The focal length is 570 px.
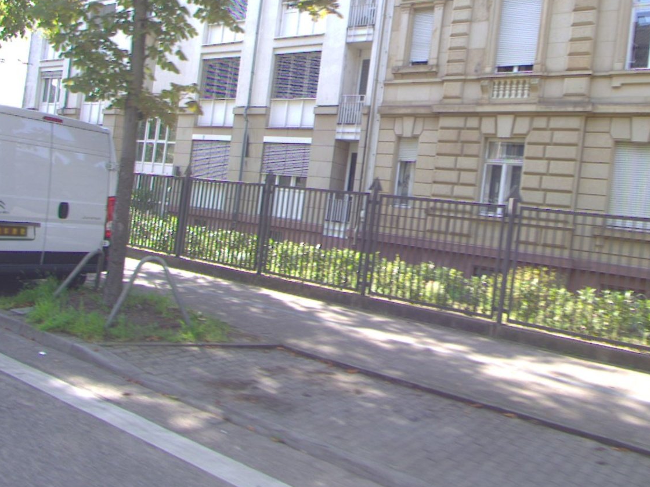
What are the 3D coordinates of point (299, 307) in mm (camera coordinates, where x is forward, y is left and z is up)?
(9371, 386, -999)

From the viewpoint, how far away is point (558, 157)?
13.5 m

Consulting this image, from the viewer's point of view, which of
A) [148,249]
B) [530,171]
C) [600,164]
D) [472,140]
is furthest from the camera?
[148,249]

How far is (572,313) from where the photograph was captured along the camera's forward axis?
9468 millimetres

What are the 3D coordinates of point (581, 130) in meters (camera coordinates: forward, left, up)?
(13.19, -6.19, 2.63)

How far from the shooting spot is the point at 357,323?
8.43m

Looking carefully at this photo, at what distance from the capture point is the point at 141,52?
7.31 metres

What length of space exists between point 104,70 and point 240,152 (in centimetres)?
1370

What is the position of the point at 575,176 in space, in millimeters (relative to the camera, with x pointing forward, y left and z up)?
(13254, -6069, 1565)

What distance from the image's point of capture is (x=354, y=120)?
17.7 metres

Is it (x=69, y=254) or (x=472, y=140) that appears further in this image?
(x=472, y=140)

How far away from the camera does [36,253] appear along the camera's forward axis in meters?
8.34

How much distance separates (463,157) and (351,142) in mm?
4491

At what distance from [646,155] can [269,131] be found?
39.1ft

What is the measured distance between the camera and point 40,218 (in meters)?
8.25

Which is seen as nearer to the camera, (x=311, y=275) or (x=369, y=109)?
(x=311, y=275)

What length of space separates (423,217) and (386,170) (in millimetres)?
1886

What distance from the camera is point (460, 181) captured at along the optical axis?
15.1m

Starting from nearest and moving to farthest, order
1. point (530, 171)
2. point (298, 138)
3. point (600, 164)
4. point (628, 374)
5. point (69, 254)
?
point (628, 374), point (69, 254), point (600, 164), point (530, 171), point (298, 138)

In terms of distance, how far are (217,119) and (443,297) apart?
14.6 m

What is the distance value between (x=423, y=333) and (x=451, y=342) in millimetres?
533

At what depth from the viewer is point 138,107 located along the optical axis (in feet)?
23.5

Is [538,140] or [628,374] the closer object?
[628,374]
